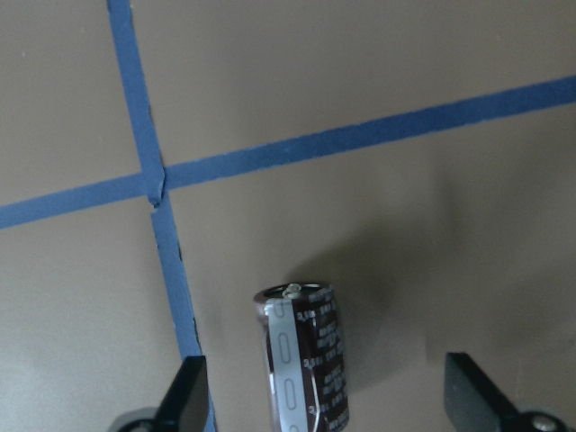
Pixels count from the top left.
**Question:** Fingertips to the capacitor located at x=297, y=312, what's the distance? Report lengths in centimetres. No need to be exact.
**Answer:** 3 centimetres.

